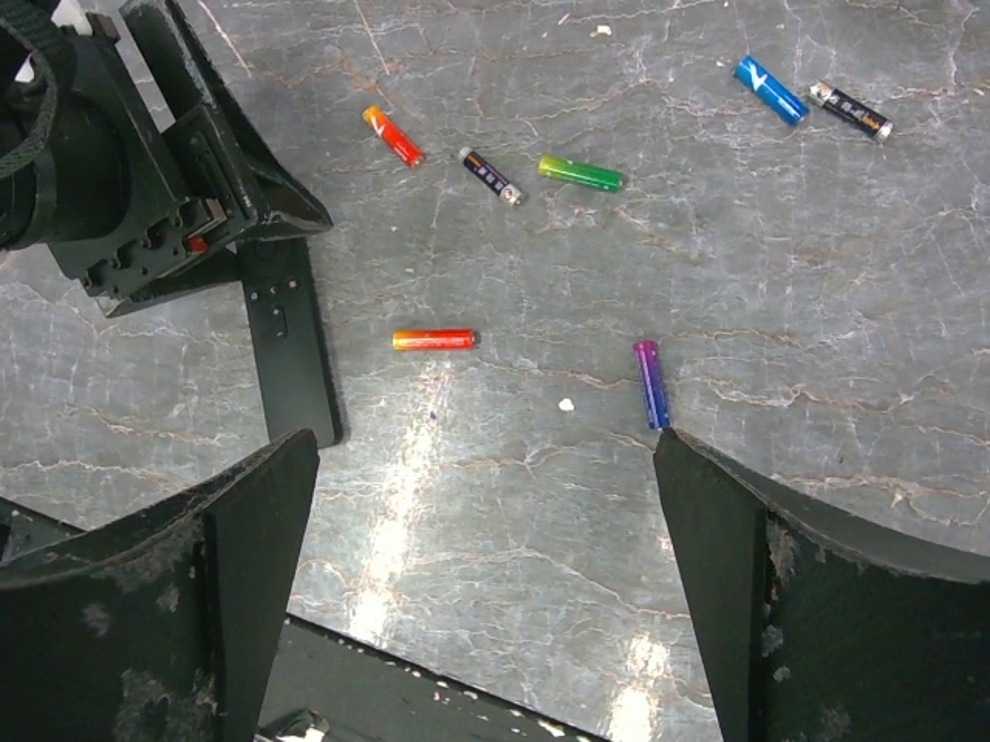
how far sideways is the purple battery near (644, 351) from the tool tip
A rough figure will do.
Right 0.08 m
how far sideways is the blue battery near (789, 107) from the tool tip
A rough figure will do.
Right 0.15 m
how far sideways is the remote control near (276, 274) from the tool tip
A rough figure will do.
Left 0.11 m
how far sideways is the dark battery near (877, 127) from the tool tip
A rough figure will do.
Right 0.19 m
